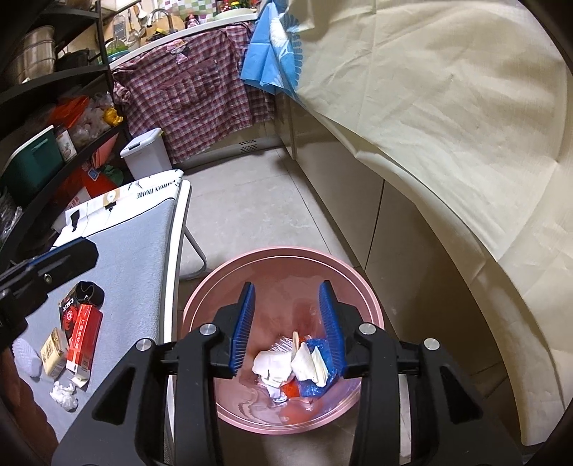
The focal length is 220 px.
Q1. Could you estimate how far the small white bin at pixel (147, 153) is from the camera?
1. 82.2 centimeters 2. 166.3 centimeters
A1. 1.

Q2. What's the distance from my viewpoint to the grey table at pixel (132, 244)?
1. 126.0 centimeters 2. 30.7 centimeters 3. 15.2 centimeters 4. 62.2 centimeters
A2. 2.

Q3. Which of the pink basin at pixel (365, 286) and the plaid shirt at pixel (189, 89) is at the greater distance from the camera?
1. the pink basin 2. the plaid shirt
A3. 2.

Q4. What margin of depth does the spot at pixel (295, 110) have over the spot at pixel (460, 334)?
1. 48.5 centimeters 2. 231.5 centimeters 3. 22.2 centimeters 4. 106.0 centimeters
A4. 1.

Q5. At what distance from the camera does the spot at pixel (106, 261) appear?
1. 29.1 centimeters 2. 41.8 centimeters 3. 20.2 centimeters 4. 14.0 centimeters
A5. 1.

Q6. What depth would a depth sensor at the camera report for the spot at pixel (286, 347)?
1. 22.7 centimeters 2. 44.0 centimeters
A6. 2.

